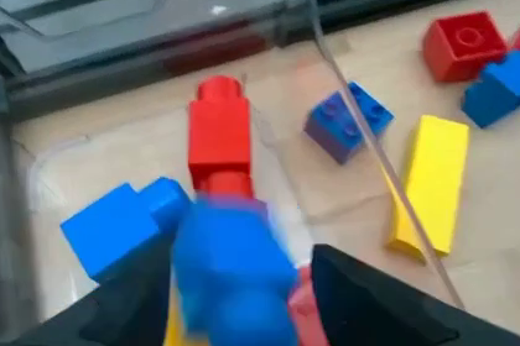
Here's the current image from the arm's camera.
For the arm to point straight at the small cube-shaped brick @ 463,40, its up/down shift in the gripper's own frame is 63 millimetres up.
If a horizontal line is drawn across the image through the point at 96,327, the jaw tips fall above it.
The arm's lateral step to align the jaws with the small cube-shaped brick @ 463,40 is 140 millimetres right.
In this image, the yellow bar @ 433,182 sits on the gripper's right.
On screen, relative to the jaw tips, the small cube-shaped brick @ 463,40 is higher.
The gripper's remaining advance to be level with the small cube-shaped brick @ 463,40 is 150 millimetres.
